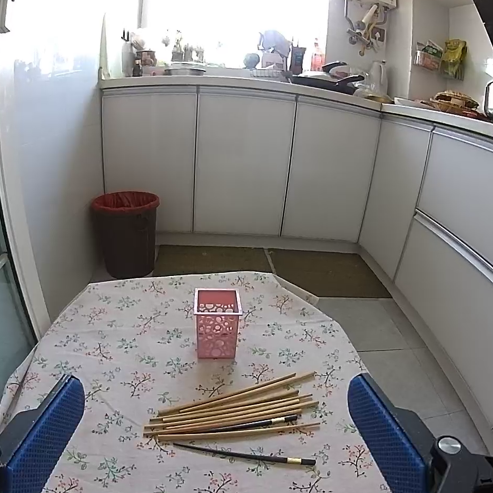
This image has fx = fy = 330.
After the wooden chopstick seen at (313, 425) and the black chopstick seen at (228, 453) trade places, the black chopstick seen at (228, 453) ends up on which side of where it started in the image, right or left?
right

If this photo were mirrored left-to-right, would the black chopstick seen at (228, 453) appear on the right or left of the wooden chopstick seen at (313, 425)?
right

